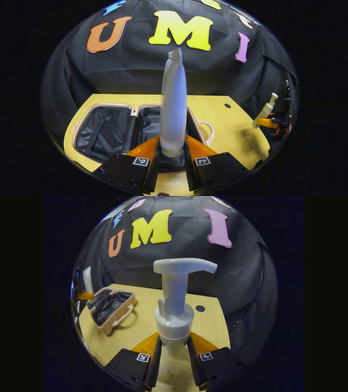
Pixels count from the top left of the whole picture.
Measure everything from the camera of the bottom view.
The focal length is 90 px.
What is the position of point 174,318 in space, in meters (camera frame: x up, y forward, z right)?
(-0.019, 0.087, 0.003)

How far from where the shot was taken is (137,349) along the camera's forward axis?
0.293 ft

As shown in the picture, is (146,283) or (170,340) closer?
(170,340)

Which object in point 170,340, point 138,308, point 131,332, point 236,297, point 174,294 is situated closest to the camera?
point 174,294

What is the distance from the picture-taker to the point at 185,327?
0.09 meters

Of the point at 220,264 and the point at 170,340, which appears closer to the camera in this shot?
the point at 170,340

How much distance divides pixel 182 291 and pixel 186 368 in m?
0.28

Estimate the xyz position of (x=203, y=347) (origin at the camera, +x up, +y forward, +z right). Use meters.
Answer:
(-0.064, 0.094, 0.040)

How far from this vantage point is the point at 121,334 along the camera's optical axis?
30.5cm

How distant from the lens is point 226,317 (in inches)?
28.44

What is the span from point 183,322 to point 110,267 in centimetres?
90.0

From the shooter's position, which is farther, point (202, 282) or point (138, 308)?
point (202, 282)

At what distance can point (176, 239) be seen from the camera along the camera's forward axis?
0.42m

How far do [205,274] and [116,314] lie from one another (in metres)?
0.56

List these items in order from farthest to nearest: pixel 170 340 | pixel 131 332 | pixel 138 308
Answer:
1. pixel 138 308
2. pixel 131 332
3. pixel 170 340

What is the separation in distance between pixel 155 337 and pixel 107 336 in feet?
1.05

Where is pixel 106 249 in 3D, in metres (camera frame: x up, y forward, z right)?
(0.565, 0.519, -0.614)

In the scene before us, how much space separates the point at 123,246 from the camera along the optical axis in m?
0.52

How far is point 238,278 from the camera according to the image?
473 millimetres

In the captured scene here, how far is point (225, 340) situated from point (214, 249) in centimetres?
54.6

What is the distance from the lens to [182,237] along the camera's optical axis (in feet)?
1.31

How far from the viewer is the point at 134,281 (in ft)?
2.32

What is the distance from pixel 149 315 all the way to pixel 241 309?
0.76 meters
